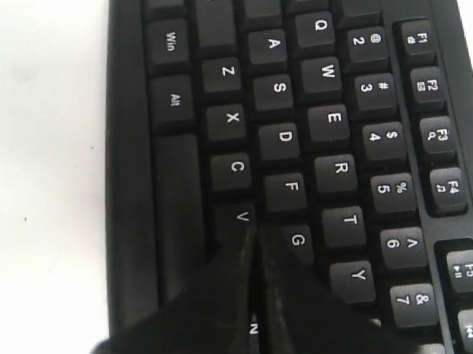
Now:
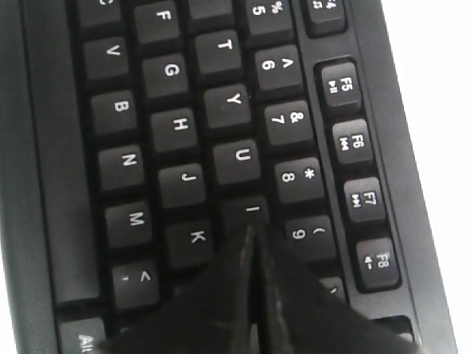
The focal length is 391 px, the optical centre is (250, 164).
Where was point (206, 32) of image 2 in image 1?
[331, 204]
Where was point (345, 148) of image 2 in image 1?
[469, 336]
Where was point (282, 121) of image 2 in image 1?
[407, 302]
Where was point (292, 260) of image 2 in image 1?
on the gripper
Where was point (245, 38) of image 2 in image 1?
[369, 214]
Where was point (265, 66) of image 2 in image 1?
[389, 244]
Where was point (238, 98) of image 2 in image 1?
[362, 274]
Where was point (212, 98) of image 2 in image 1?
[337, 271]
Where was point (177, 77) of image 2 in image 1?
[303, 247]
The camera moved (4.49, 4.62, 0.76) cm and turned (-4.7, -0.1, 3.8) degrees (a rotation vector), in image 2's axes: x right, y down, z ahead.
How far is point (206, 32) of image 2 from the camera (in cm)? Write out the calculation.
In image 1: (331, 204)
Lens distortion: small
Corrected for the turn = (331, 204) rotated by (4.7, 0.1, -3.8) degrees = (333, 166)
Shift in y = 166 - 32 = 134 px
Pixels from centre = 166 - 164 = 2 px
Depth = (focal length * move down - pixels from centre * move ahead) / shift = (391 * 4.62 - 2 * 0.76) / 134 = (1806.42 - 1.52) / 134 = 1804.9 / 134 = 13.5 cm
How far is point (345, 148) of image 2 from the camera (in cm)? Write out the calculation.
In image 1: (469, 336)
Lens distortion: small
Corrected for the turn = (469, 336) rotated by (4.7, 0.1, -3.8) degrees = (473, 285)
Shift in y = 285 - 148 = 137 px
Pixels from centre = 285 - 164 = 121 px
Depth = (focal length * move down - pixels from centre * move ahead) / shift = (391 * 4.62 - 121 * 0.76) / 137 = (1806.42 - 91.96) / 137 = 1714.46 / 137 = 12.5 cm
